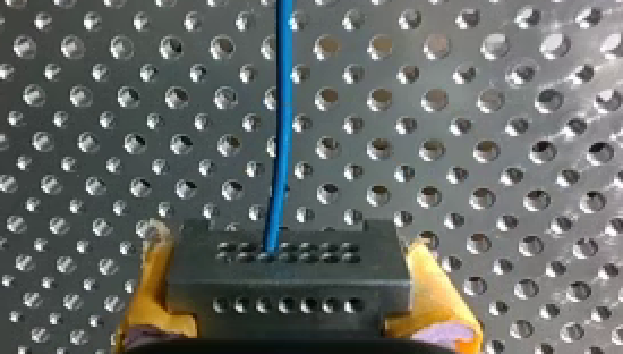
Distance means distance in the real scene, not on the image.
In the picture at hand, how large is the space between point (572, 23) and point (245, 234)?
16.6 centimetres

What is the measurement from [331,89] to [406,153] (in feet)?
0.125

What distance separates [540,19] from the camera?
0.242 metres

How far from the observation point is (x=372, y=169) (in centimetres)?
27.1

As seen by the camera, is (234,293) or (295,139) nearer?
(234,293)

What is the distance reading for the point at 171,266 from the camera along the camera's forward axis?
0.118m

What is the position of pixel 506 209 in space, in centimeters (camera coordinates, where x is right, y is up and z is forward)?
(7.6, -1.3, 27.2)

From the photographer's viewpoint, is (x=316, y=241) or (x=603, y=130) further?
(x=603, y=130)

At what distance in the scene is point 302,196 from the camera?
27.9 cm

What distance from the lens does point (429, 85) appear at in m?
0.255

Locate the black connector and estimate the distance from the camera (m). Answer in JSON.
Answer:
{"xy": [286, 273], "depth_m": 0.116}

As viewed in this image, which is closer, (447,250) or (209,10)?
(209,10)

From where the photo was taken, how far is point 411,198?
0.900 ft

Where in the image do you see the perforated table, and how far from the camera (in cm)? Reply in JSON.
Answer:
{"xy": [587, 112], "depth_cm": 25.3}

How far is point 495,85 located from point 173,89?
0.122m

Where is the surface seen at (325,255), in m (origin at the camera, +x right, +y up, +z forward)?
(0.002, -0.014, 0.121)

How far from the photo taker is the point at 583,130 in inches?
10.11

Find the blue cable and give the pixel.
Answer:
(282,78)

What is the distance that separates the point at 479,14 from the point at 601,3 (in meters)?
0.040

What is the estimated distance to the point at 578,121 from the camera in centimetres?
25.8
